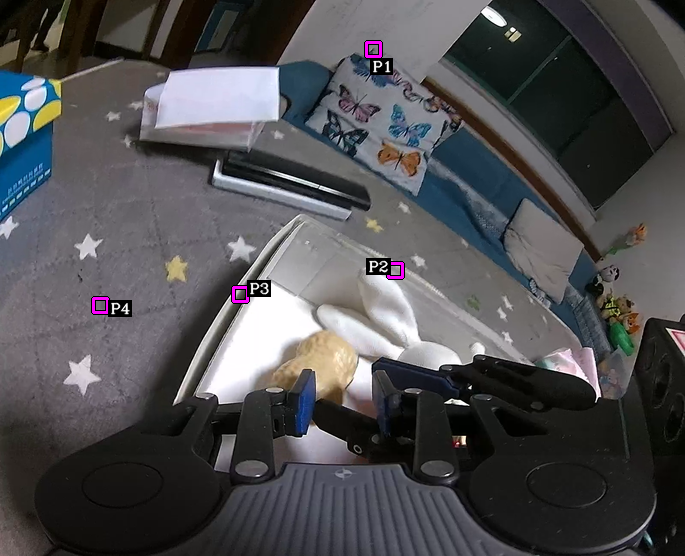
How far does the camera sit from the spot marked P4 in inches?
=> Approximately 6.5 inches.
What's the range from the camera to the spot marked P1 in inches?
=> Roughly 48.5 inches from the viewpoint.
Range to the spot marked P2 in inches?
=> Maybe 9.0 inches.
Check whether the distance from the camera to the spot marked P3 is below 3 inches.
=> No.
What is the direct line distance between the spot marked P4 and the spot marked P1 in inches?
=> Somewhere around 66.6 inches.
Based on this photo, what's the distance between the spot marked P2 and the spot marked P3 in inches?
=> About 4.7 inches apart.
